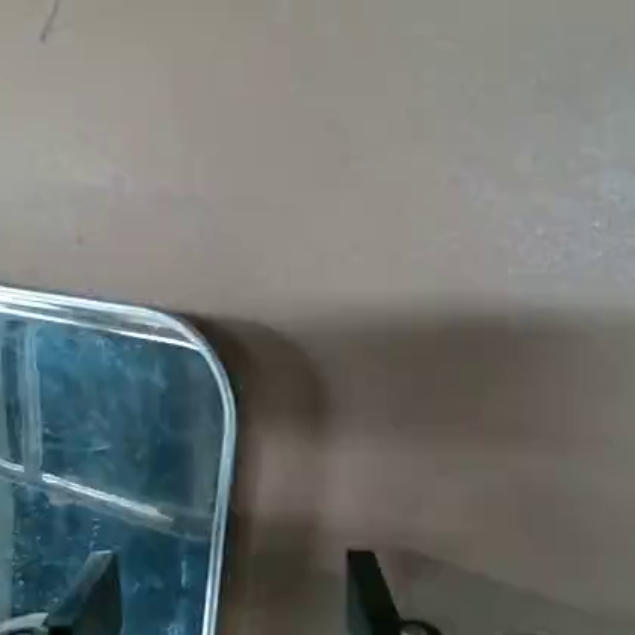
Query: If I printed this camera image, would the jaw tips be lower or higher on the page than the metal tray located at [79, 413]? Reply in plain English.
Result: In the camera image, the jaw tips appear lower than the metal tray located at [79, 413].
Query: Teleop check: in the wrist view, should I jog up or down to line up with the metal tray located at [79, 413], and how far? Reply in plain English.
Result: Relative to where the jaws point in the wrist view, the metal tray located at [79, 413] is 34 mm up.
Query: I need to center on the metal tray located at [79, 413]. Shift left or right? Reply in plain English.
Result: To reach the metal tray located at [79, 413], the hand has to go left.
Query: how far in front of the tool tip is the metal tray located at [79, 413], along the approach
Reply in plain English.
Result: Counting only the direction the gripper points, the metal tray located at [79, 413] is ahead of the jaw tips by 39 mm.
